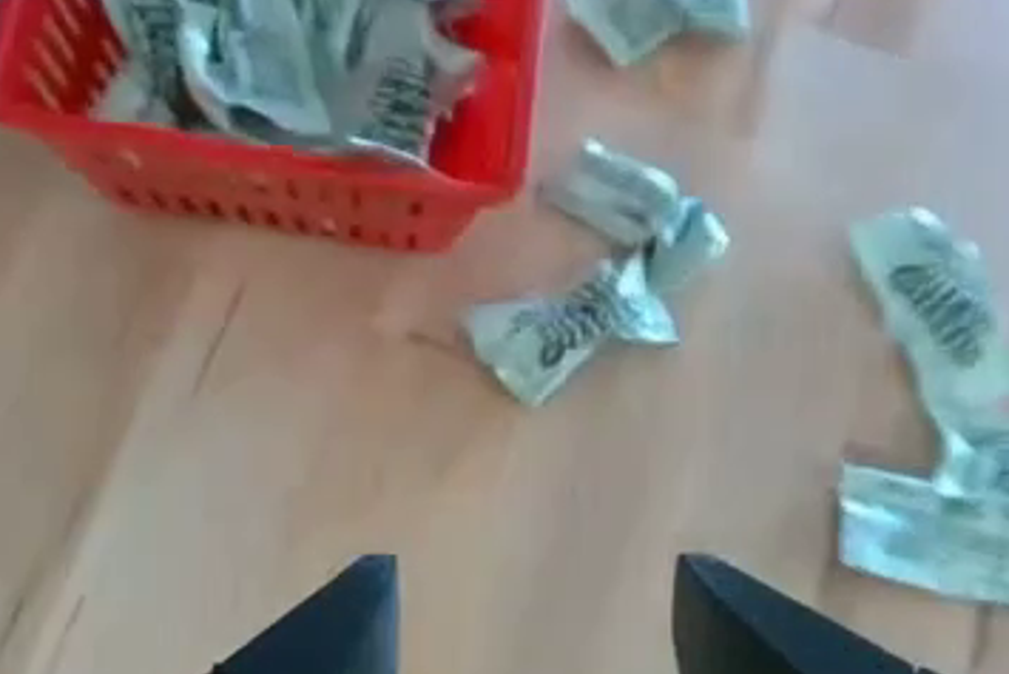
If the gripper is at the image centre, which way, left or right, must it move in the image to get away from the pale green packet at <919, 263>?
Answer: left
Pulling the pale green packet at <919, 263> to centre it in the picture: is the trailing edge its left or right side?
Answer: right
